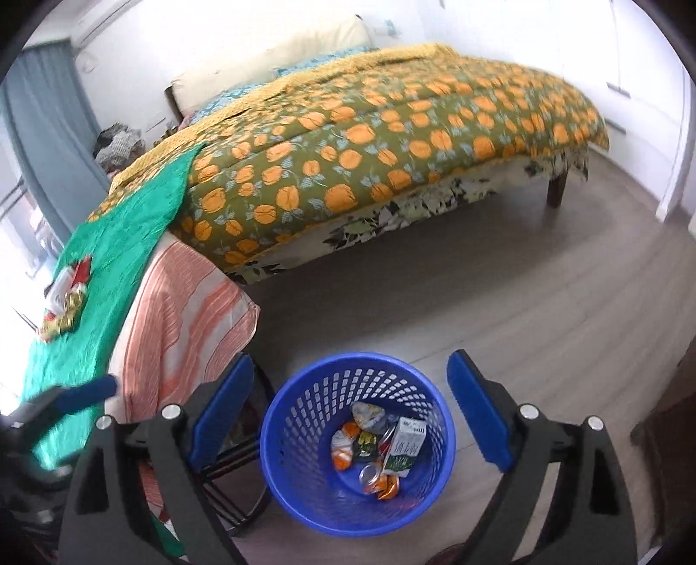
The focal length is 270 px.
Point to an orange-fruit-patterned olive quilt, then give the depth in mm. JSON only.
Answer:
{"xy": [391, 143], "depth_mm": 417}

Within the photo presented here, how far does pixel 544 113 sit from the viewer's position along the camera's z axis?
40.2 centimetres

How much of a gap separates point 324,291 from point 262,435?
1.666 ft

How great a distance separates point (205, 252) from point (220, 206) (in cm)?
9.3

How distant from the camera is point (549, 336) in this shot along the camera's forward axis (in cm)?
51.4

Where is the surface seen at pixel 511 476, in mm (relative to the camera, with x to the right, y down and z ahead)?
(41, 47, 45)

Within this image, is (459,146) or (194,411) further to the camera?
(459,146)

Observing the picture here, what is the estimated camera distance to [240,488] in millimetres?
480

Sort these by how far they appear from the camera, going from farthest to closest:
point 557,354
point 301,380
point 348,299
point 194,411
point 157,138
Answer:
1. point 157,138
2. point 348,299
3. point 557,354
4. point 301,380
5. point 194,411

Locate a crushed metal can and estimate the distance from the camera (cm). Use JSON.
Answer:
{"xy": [369, 473], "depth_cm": 41.6}

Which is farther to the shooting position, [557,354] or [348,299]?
[348,299]

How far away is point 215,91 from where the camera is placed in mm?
1487

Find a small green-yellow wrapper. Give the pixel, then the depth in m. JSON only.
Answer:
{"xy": [366, 443], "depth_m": 0.464}

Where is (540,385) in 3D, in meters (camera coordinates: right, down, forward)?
(0.431, 0.219, 0.458)

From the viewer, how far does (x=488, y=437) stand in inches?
2.74

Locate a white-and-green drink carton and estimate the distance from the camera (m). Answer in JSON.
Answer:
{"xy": [404, 448], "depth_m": 0.384}

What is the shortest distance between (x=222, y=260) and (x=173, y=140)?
2.971 feet

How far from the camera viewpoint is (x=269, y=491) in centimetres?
45.2

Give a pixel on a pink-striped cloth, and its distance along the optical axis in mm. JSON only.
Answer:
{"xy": [186, 312], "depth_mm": 317}

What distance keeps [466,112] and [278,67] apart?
1.901m

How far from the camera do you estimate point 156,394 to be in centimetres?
21.4

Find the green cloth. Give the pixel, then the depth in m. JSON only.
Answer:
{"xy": [118, 252], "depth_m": 0.340}

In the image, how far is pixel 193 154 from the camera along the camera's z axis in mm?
506
